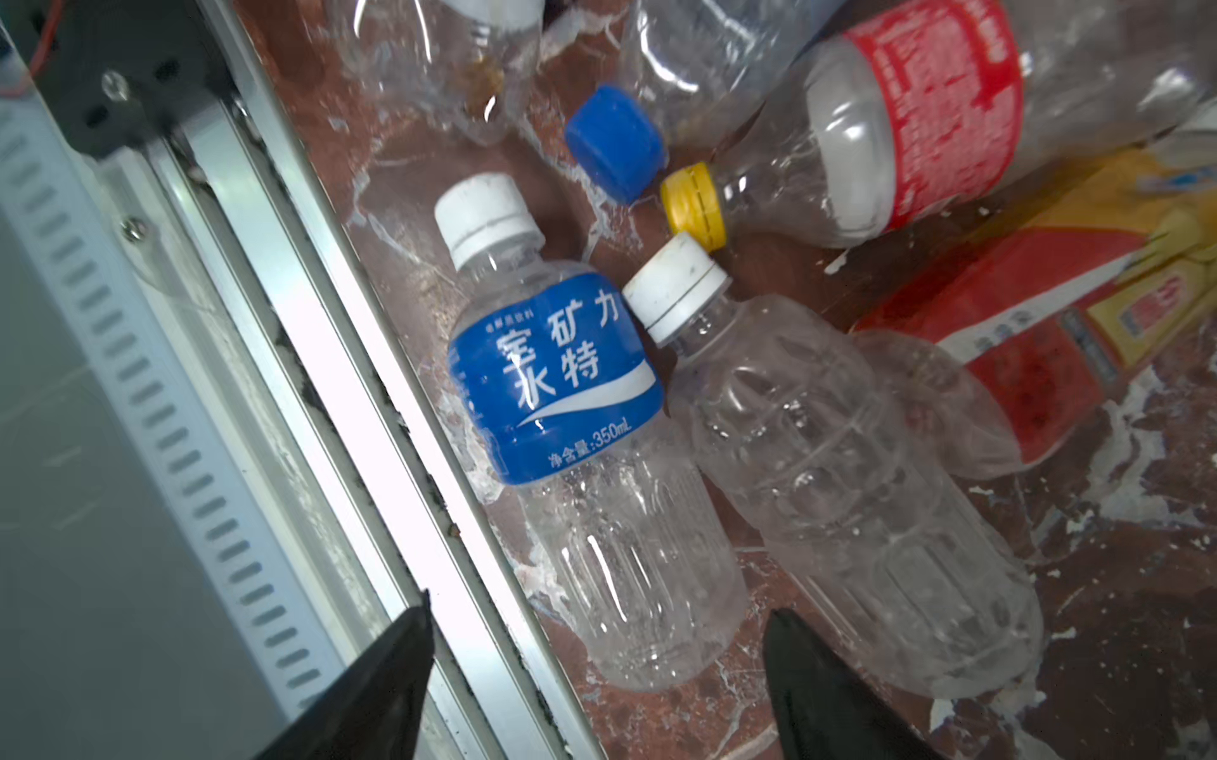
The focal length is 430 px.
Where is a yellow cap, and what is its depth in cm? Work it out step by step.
Location: (686, 191)
Edges: (668, 218), (718, 203)
Span in pixels = sqrt((718 - 668)^2 + (218 - 203)^2) = 52 px
Physical span ≈ 1.7 cm
Distance from the camera = focal length * physical span / span in pixels = 430 * 1.7 / 52 = 14.1 cm
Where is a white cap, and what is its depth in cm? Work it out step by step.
Location: (678, 283)
Edges: (648, 262), (696, 313)
Span in pixels = sqrt((696 - 648)^2 + (313 - 262)^2) = 70 px
Physical span ≈ 2.2 cm
Distance from the camera = focal length * physical span / span in pixels = 430 * 2.2 / 70 = 13.5 cm
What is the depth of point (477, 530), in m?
0.20
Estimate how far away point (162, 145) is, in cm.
18.6
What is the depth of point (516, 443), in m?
0.13
